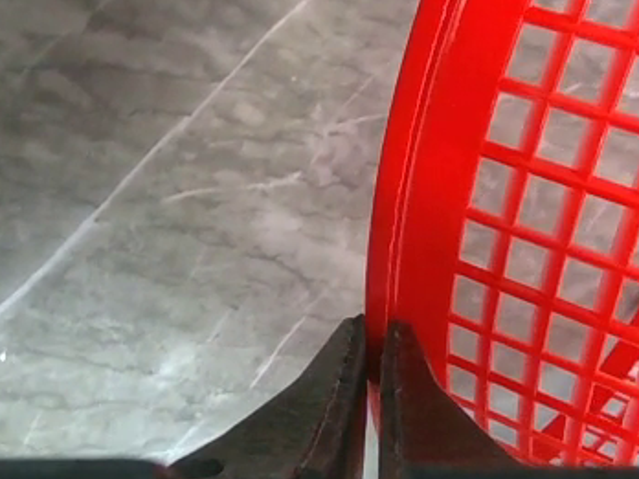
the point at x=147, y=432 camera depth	24.6 centimeters
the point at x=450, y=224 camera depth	13.7 centimeters
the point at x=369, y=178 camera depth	25.6 centimeters
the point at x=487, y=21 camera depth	12.6 centimeters
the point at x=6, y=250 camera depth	22.3 centimeters
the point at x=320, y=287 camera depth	25.7 centimeters
